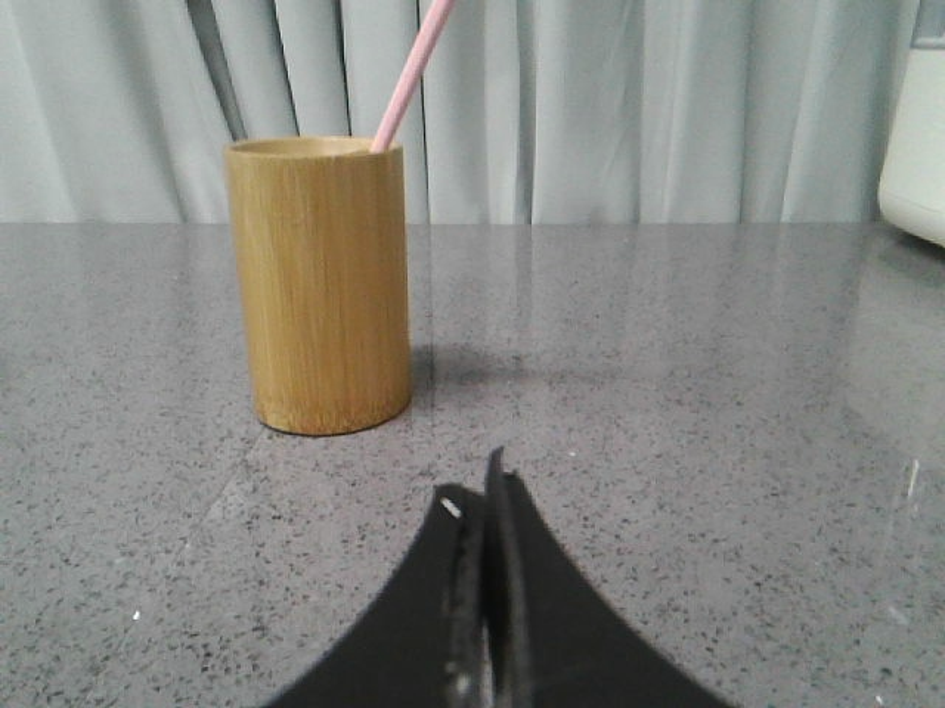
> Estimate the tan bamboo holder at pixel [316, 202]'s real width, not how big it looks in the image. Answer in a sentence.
The estimated width of the tan bamboo holder at pixel [316, 202] is 7.6 centimeters.
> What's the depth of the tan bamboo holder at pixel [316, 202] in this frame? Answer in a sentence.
The tan bamboo holder at pixel [316, 202] has a depth from the camera of 30.8 centimeters.
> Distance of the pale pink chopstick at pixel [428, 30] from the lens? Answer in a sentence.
From where the picture was taken, the pale pink chopstick at pixel [428, 30] is about 30.0 centimeters away.
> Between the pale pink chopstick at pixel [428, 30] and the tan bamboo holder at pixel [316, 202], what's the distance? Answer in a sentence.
Measured in 3D, the distance from the pale pink chopstick at pixel [428, 30] to the tan bamboo holder at pixel [316, 202] is 8.5 centimeters.
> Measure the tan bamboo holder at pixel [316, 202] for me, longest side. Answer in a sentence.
In real life, the tan bamboo holder at pixel [316, 202] is about 15.1 centimeters long.
